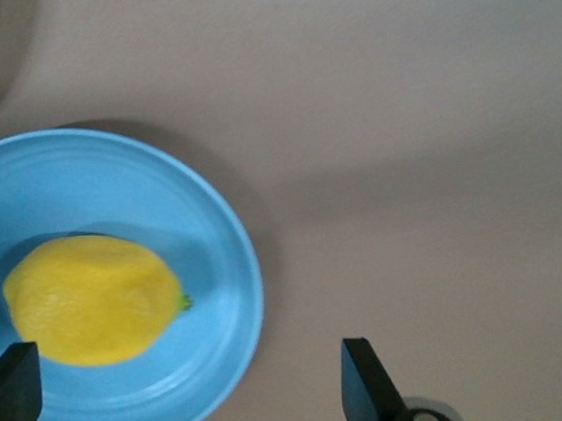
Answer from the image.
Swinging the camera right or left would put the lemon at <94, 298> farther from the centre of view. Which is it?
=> right
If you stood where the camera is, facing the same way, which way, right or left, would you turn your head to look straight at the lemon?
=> left
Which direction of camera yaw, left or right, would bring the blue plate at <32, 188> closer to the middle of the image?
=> left
